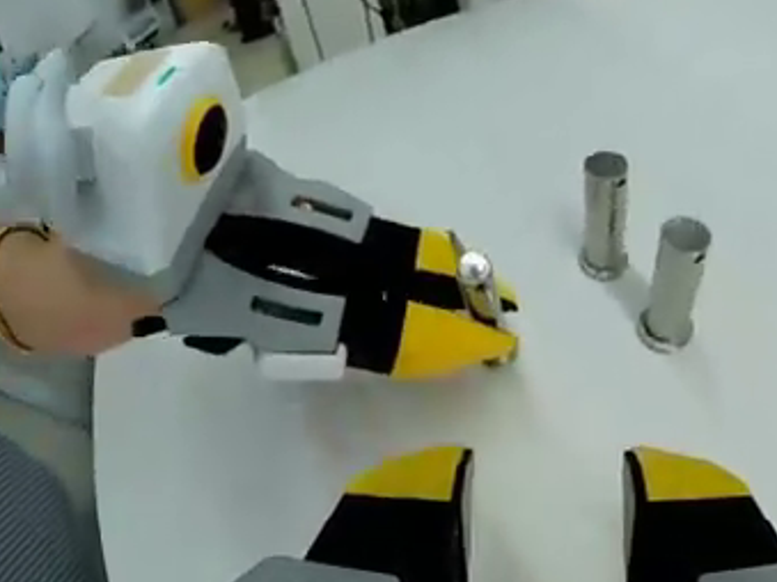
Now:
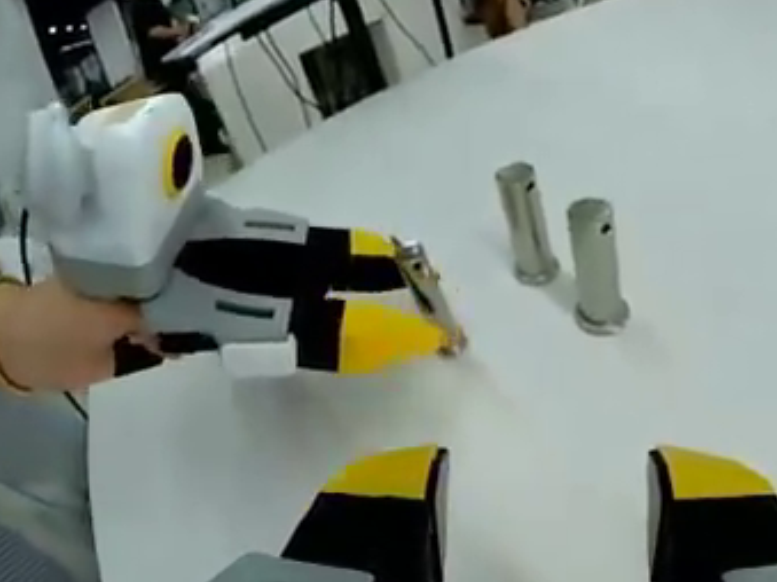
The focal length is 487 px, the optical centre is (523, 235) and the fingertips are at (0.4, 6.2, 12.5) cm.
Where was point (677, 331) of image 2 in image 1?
[735, 360]
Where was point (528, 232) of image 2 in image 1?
[605, 223]
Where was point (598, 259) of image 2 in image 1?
[681, 283]
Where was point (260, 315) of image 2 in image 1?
[305, 318]
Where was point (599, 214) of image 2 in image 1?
[698, 243]
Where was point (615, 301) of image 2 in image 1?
[683, 321]
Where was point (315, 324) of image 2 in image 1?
[369, 319]
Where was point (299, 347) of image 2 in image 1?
[348, 354]
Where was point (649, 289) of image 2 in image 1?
[717, 309]
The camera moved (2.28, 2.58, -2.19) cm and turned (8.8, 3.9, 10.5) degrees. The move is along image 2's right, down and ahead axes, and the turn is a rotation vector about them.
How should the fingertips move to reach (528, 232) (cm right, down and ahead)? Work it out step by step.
Match in image 1: (605, 223)
Lens distortion: small
Corrected for the turn = (605, 223) rotated by (-8.8, -3.9, -10.5) degrees = (575, 286)
Parallax in y = 286 - 232 = 54 px
Pixels from centre = 286 - 235 = 51 px
Depth = (focal length * move down - pixels from centre * move ahead) / parallax = (487 * 2.58 - 51 * (-2.19)) / 54 = (1256.46 - (-111.69)) / 54 = 1368.15 / 54 = 25.3 cm
Right of the camera = (x - centre x) * depth / focal length = (528 - 523) * 25.3 / 487 = 0.3 cm
Down from the camera = (y - centre y) * depth / focal length = (232 - 235) * 25.3 / 487 = -0.2 cm
Offset = (right, down, depth) - fingertips = (0.3, -0.2, 25.3) - (0.4, 6.2, 12.5) = (-0.1, -6.4, 12.8) cm
Between the fingers? no
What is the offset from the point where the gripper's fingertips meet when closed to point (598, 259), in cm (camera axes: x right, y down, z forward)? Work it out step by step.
Match in image 1: (681, 283)
Lens distortion: small
Corrected for the turn = (681, 283) rotated by (-8.8, -3.9, -10.5) degrees = (661, 331)
Parallax in y = 331 - 259 = 72 px
Pixels from centre = 331 - 235 = 96 px
Depth = (focal length * move down - pixels from centre * move ahead) / parallax = (487 * 2.58 - 96 * (-2.19)) / 72 = (1256.46 - (-210.24)) / 72 = 1466.7 / 72 = 20.4 cm
Right of the camera = (x - centre x) * depth / focal length = (598 - 523) * 20.4 / 487 = 3.1 cm
Down from the camera = (y - centre y) * depth / focal length = (259 - 235) * 20.4 / 487 = 1.0 cm
Offset = (right, down, depth) - fingertips = (3.1, 1.0, 20.4) - (0.4, 6.2, 12.5) = (2.7, -5.2, 7.9) cm
Between the fingers? no
